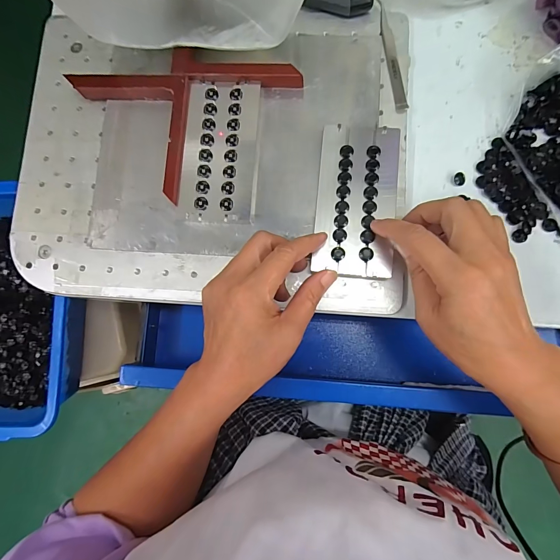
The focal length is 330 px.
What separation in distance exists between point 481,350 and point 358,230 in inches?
4.67

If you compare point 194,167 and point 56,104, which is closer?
point 194,167

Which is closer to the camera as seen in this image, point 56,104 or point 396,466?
point 396,466

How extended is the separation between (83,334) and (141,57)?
42.6cm

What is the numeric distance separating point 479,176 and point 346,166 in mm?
113

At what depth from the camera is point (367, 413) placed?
1.163 ft

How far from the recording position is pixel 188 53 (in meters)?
0.291

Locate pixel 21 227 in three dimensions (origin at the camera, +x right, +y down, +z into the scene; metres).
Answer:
(-0.233, -0.048, 0.300)

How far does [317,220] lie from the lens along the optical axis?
0.878 ft

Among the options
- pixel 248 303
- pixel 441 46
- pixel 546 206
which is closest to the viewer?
pixel 248 303

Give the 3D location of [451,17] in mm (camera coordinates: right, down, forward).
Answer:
(155, -238, 301)

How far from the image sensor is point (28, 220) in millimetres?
300

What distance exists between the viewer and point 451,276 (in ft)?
0.657

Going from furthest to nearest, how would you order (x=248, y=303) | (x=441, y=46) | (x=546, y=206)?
(x=441, y=46) > (x=546, y=206) > (x=248, y=303)

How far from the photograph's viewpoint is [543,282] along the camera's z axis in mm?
266

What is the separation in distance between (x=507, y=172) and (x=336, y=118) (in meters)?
0.148

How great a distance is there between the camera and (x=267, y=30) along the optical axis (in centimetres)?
28.2

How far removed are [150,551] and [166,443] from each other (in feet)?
0.206

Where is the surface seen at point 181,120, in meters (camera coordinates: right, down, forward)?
(-0.085, -0.138, 0.286)

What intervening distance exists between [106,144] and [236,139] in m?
0.125

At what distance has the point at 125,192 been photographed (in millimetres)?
294

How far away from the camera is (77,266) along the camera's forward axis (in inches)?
11.45
